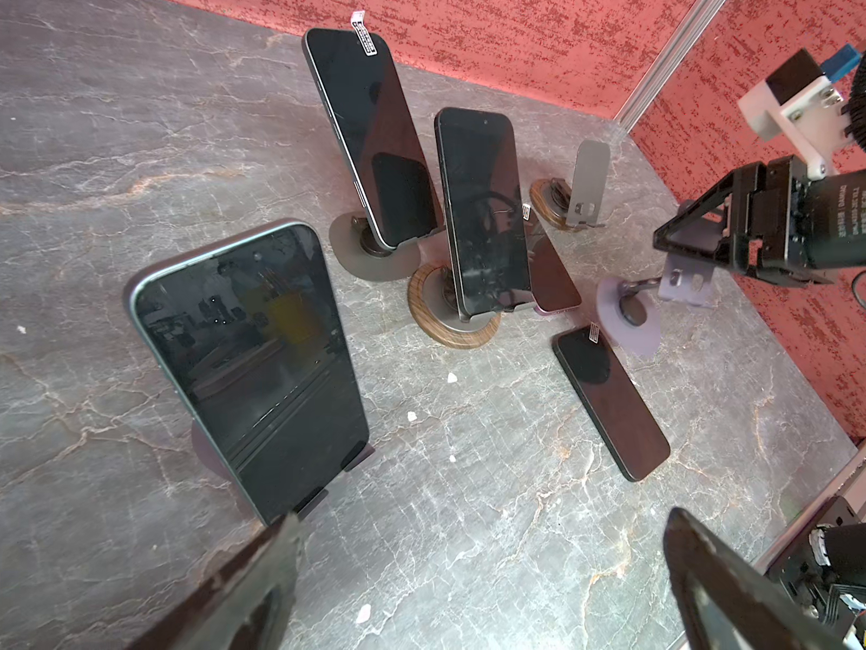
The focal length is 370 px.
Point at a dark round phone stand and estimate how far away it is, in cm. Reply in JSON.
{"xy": [369, 262], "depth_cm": 33.9}
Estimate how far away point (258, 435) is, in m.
0.17
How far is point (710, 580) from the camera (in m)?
0.08
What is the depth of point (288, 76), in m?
0.42
